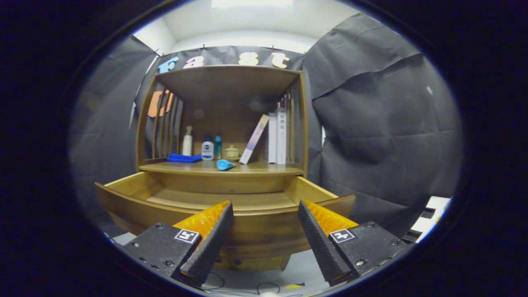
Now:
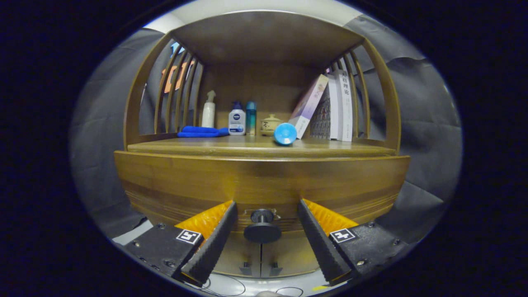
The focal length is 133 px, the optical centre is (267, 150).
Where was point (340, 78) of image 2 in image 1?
[278, 115]
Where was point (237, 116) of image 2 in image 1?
[207, 146]
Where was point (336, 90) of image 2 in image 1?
[275, 126]
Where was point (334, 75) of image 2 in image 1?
[275, 113]
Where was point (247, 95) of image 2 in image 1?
[215, 128]
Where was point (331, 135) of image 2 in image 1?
[270, 160]
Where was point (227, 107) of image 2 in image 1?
[200, 138]
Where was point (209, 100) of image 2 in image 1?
[188, 133]
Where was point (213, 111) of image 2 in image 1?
[190, 142]
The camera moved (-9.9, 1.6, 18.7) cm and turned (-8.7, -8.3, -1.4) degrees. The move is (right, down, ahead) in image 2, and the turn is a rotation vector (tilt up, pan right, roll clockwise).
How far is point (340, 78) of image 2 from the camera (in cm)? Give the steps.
Match in image 1: (278, 115)
Lens distortion: too large to triangulate
Estimated depth ≈ 30.3 cm
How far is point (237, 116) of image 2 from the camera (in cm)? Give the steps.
Match in image 1: (207, 146)
Lens distortion: too large to triangulate
Estimated depth ≈ 45.1 cm
